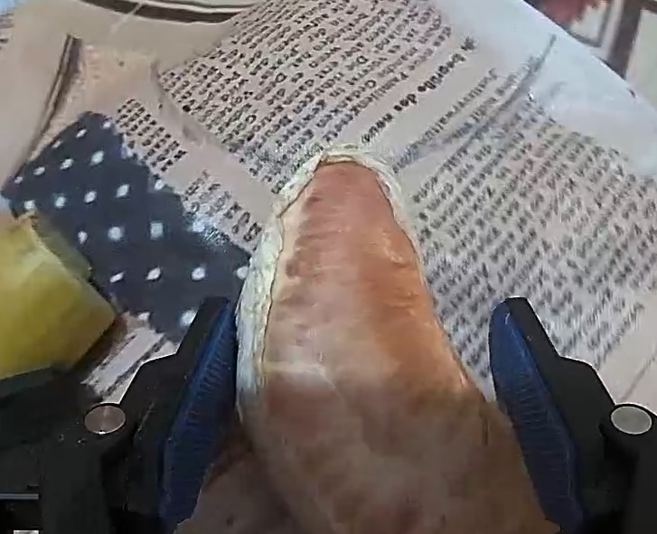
The peeled pink pomelo segment at column 367, row 374 lies at roughly 10.2 centimetres from the camera.
Measured from the camera, the point at column 24, row 274 is 11.0 centimetres away.
The z-distance from the camera to the point at column 164, row 66 is 16.6 centimetres.
Of the point at column 145, row 56 and the point at column 603, row 228, the one in front from the camera's view is the point at column 603, row 228.
The camera sees the point at column 514, row 144 at a depth of 13.2 centimetres.
